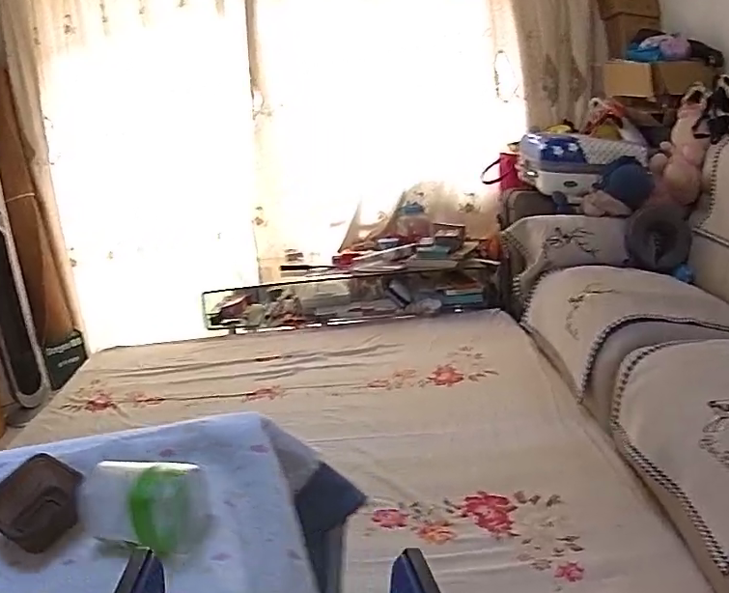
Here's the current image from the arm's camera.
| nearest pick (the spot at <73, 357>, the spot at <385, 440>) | the spot at <385, 440> |
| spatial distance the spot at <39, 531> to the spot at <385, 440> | 1.22 m |
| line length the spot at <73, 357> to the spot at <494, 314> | 1.93 m |
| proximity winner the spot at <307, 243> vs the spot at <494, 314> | the spot at <494, 314> |
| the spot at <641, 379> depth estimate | 1.20 m |
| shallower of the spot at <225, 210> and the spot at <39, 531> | the spot at <39, 531> |
